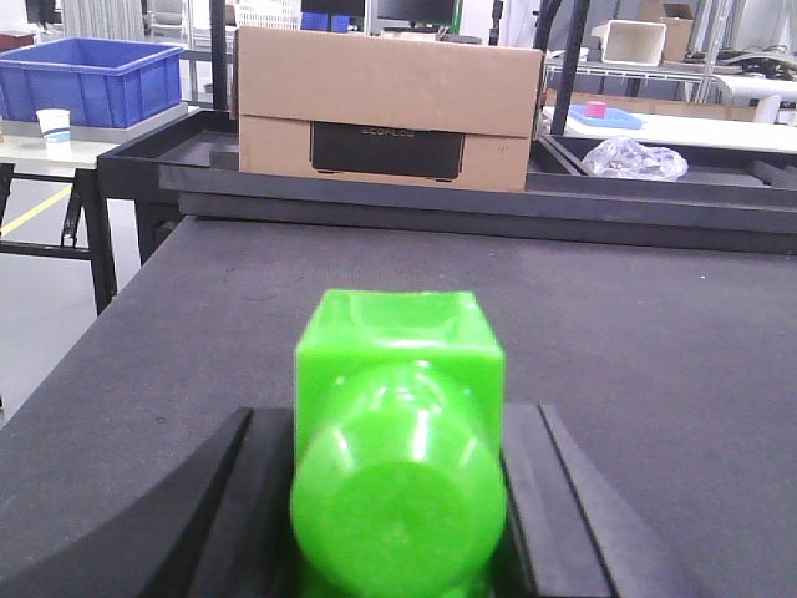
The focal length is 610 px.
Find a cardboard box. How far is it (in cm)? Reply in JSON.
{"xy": [385, 111], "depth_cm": 94.3}
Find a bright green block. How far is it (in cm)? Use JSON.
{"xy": [399, 411], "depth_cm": 8.0}
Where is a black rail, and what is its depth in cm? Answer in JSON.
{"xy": [498, 211], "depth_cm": 98.1}
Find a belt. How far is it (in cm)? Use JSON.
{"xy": [648, 363], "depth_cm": 68.9}
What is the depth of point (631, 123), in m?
2.26
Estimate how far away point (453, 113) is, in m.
0.95
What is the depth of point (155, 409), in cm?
55.8
